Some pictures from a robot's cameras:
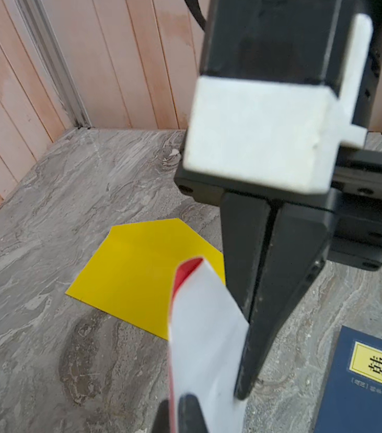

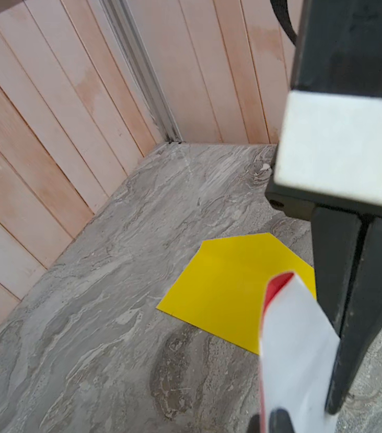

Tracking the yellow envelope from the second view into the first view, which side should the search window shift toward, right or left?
left

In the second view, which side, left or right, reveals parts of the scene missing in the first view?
left

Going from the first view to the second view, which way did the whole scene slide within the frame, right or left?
right

